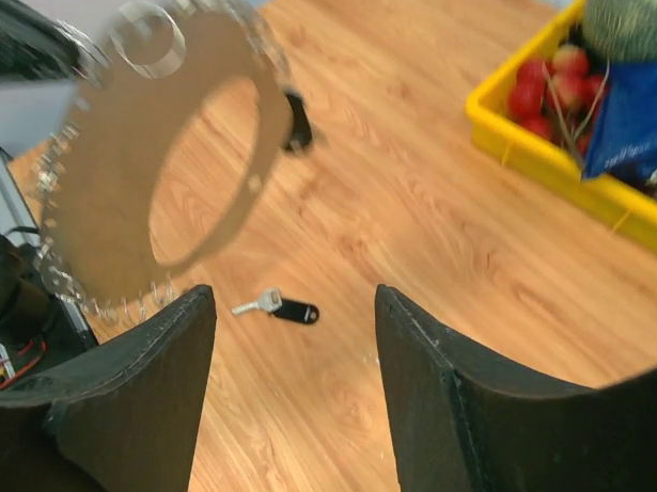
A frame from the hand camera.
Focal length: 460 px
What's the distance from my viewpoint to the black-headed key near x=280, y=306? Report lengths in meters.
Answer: About 0.462 m.
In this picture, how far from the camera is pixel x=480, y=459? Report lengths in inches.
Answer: About 2.6 in.
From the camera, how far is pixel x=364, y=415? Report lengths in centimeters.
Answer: About 41.1 cm.
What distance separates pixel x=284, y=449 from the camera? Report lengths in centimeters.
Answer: About 40.3 cm.
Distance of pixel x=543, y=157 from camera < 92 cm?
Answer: Yes.
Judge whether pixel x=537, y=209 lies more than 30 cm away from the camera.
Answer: Yes.
